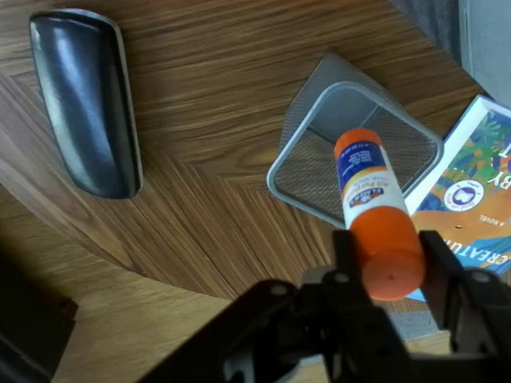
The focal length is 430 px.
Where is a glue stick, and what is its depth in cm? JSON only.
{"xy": [379, 225], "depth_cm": 16.3}
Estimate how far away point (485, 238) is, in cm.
45.5
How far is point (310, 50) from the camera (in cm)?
35.1
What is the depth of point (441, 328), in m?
0.145
